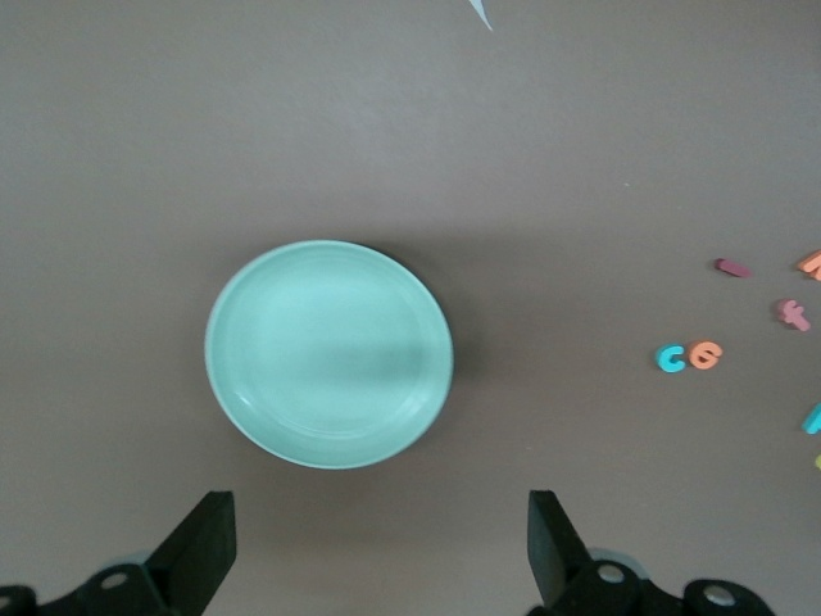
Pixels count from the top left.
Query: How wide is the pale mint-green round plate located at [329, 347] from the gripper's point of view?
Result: 19.9 cm
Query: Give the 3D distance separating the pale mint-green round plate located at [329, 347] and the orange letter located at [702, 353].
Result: 32.3 cm
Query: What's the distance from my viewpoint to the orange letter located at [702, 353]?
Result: 43.0 cm
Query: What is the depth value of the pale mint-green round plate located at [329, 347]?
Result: 42.2 cm
